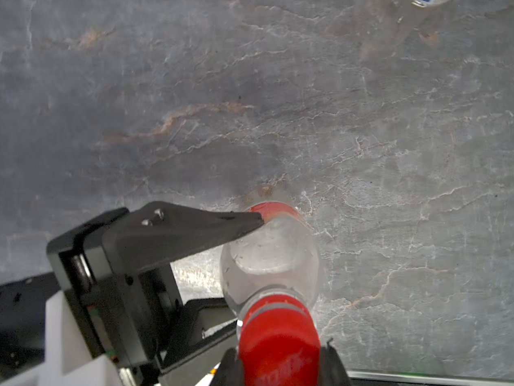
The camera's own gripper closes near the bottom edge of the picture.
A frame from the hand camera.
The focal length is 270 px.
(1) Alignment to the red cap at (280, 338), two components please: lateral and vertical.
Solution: Right by 0.0 inches, up by 0.6 inches.
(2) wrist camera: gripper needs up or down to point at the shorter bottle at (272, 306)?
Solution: Up.
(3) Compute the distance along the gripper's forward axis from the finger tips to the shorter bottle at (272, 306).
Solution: 0.4 inches.
